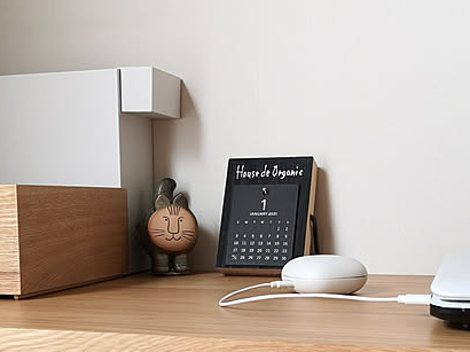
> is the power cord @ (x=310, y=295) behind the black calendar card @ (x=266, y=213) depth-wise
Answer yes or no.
no
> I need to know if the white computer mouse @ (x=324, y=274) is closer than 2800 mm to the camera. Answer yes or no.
yes
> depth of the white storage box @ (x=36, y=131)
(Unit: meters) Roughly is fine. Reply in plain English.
The distance from the camera to the white storage box @ (x=36, y=131) is 1.68 m.
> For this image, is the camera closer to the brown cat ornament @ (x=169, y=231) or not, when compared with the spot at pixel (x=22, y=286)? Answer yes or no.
no
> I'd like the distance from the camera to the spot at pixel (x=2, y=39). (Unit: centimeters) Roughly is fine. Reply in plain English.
Along the camera's viewing axis, the spot at pixel (x=2, y=39) is 178 cm out.
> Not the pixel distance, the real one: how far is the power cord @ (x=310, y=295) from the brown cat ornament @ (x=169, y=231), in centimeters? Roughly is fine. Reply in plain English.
The 3D distance between the power cord @ (x=310, y=295) and the brown cat ornament @ (x=169, y=231) comes to 34 cm.
